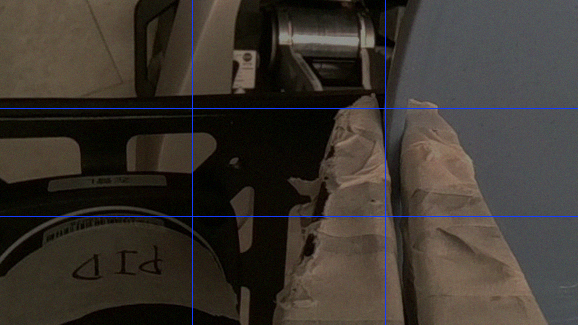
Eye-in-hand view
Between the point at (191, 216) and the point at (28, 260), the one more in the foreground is the point at (28, 260).
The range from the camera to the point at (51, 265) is 0.19 m.
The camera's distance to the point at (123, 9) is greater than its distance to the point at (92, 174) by 0.78 m.
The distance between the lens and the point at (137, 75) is 0.87 m.
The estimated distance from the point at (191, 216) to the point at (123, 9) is 0.87 m.
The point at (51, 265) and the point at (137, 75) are 0.71 m apart.
